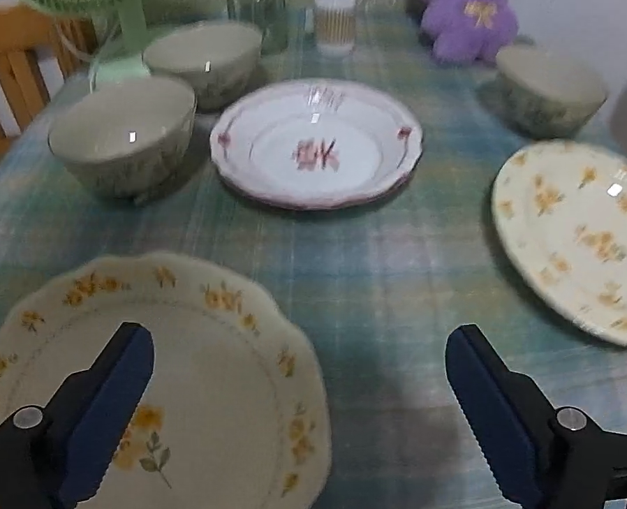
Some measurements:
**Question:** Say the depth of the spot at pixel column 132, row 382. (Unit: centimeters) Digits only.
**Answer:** 9.8

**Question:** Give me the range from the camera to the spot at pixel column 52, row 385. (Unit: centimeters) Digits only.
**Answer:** 22.1

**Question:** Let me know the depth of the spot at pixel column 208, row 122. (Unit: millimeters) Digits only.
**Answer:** 409

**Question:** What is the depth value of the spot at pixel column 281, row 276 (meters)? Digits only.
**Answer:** 0.290

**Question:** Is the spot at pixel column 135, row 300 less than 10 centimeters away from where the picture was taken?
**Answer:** no

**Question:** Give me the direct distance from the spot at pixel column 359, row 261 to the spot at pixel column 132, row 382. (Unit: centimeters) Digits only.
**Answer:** 21.5

